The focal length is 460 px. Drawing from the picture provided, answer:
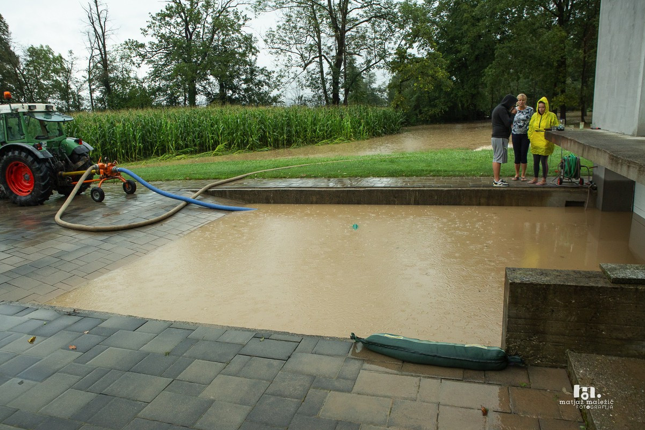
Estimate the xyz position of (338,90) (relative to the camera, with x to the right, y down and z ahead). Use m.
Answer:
(1.24, -9.57, 35.50)

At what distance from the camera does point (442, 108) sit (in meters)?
35.1

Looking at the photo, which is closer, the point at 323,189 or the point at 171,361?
the point at 171,361

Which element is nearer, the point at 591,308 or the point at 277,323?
the point at 591,308

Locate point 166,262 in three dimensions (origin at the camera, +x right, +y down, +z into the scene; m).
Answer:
(-2.04, 0.62, 6.05)

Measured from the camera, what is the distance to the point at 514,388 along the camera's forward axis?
2.52 meters

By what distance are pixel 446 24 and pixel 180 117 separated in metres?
24.3

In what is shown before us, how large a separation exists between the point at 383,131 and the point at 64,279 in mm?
21716

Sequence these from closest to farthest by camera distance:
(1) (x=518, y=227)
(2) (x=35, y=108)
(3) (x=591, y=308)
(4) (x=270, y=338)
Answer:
(3) (x=591, y=308) → (4) (x=270, y=338) → (1) (x=518, y=227) → (2) (x=35, y=108)

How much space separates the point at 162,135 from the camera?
17.9m

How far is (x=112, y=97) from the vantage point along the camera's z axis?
37022mm

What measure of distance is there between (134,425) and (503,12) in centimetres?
3249

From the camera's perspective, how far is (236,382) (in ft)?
8.94

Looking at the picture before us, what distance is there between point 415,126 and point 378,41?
671cm

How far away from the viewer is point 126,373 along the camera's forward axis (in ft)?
9.51

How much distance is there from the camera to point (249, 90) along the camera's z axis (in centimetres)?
3831

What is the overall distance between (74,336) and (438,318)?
2.97m

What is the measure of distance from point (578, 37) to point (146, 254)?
2735cm

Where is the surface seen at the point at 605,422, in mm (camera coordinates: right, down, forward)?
(1292, 949, 2114)

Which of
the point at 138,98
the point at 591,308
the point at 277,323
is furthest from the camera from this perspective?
the point at 138,98

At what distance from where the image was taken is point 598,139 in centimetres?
628

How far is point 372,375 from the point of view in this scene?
272 cm

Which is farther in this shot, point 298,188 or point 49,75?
point 49,75
